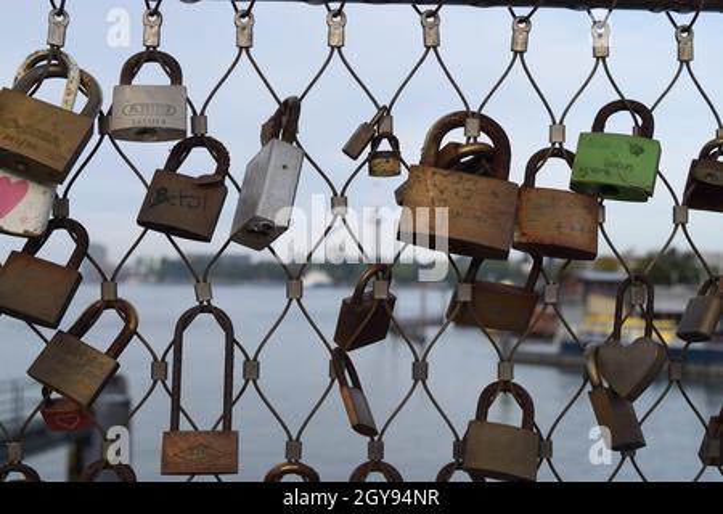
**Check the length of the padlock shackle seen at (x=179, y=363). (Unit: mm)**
69 mm.

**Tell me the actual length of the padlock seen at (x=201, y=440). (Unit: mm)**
That's around 88 mm.

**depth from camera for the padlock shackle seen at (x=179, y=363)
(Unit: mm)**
It's about 869 mm away.

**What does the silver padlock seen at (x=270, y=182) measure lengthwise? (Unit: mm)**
That's around 81 mm.

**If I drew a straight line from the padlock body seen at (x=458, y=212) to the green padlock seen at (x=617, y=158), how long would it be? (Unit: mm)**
100 mm or so.

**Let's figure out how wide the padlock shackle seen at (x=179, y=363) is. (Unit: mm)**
Best guess: 31 mm.

